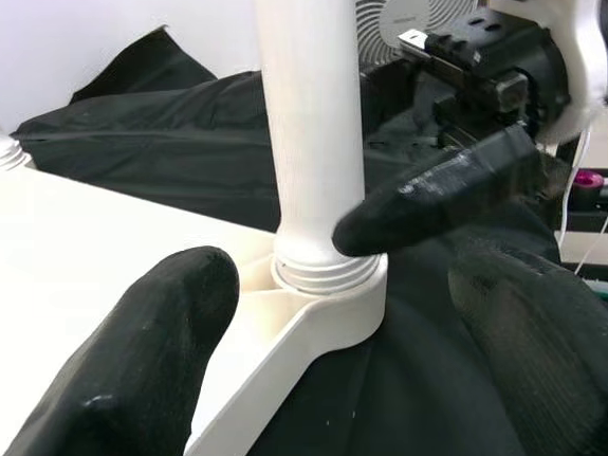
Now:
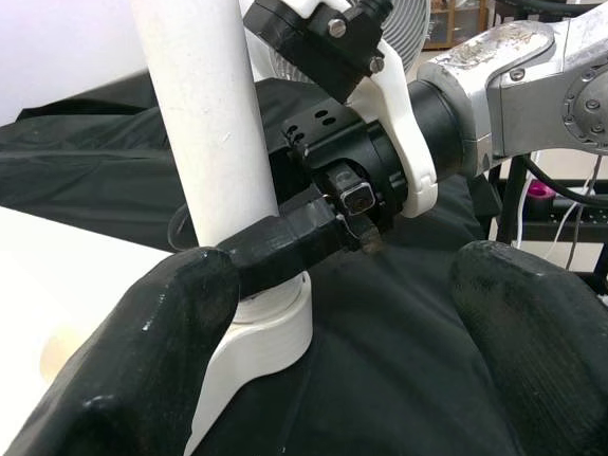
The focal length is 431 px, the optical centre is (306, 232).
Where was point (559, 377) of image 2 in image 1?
on the gripper
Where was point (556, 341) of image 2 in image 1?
on the gripper
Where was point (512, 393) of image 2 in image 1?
on the gripper
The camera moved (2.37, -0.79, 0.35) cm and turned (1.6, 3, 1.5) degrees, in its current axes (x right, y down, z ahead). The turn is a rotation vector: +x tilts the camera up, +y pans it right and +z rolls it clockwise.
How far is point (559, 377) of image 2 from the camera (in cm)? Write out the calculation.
Match in image 1: it moves with the camera, so can't triangulate
Estimated depth ≈ 6.2 cm
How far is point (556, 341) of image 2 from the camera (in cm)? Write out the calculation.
Match in image 1: it moves with the camera, so can't triangulate
Estimated depth ≈ 6.4 cm
